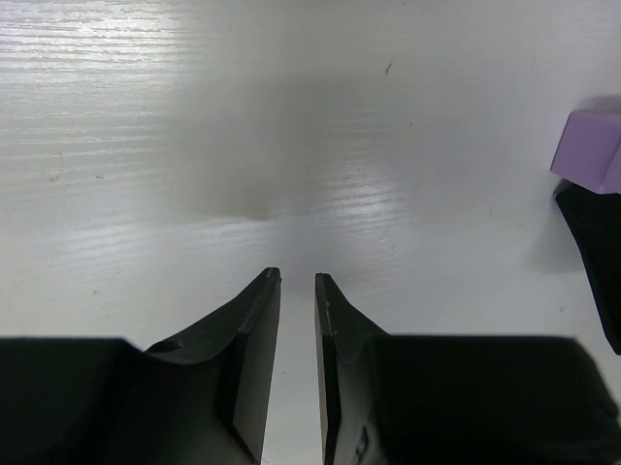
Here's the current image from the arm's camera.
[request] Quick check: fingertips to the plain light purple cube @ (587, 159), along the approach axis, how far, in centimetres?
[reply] 5.3 cm
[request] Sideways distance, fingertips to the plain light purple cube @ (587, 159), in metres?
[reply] 0.129 m to the right
